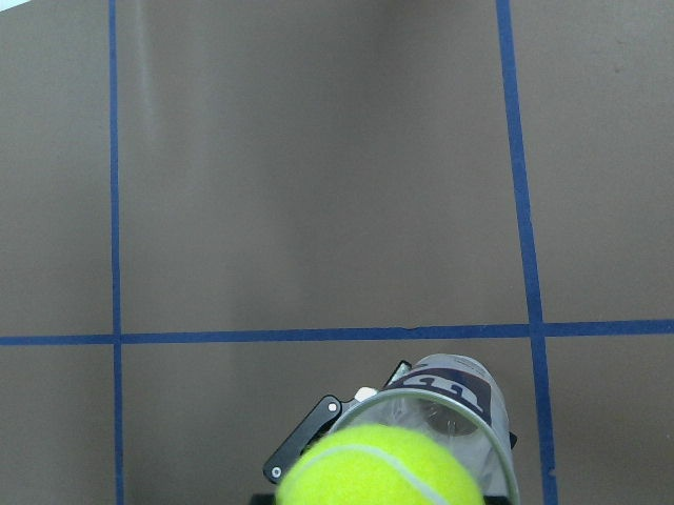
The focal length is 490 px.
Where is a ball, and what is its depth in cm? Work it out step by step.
Pixel: (369, 463)
Edges: (294, 465), (461, 465)
Size in pixels = 461 − 294 = 167 px
Real size ≈ 4.8 cm
Distance = focal length × real size ÷ size in pixels = 490 × 4.8 ÷ 167 = 14.1 cm
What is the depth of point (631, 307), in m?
0.342
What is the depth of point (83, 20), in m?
0.541
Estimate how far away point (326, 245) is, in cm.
42.5
